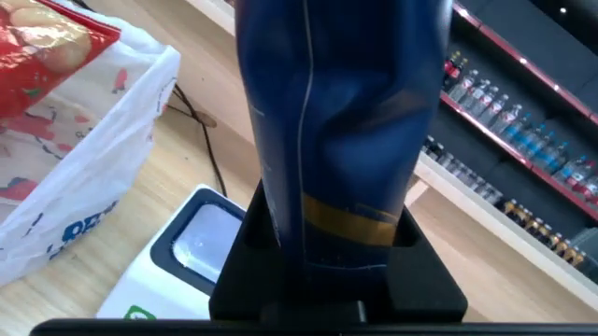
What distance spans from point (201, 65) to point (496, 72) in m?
2.439

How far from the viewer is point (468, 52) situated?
7.316 ft

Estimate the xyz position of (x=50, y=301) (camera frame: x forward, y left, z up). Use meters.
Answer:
(0.207, 0.167, -0.090)

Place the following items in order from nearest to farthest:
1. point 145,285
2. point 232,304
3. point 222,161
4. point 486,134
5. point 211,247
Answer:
point 232,304
point 145,285
point 211,247
point 222,161
point 486,134

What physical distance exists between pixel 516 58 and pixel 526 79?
0.194 m

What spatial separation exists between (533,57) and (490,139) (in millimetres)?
738

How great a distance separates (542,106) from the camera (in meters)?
2.247

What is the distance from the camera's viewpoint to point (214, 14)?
44.6cm

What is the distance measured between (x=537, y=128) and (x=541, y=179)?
1.348ft

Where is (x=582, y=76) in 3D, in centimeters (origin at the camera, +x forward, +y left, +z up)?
(214.7, -206.1, 67.3)

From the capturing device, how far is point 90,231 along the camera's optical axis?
0.260 meters

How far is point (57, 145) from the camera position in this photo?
0.301 metres

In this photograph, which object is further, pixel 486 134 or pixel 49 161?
pixel 486 134

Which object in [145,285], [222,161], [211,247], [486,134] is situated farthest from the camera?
[486,134]

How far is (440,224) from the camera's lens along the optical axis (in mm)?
545

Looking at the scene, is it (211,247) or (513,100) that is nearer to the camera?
(211,247)

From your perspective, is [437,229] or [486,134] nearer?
[437,229]

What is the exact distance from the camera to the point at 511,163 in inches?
83.13

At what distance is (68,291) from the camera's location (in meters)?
0.217

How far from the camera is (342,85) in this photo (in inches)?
1.85

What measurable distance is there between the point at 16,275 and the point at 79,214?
50 mm

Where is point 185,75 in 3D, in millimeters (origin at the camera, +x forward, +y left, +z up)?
(566, 206, 176)
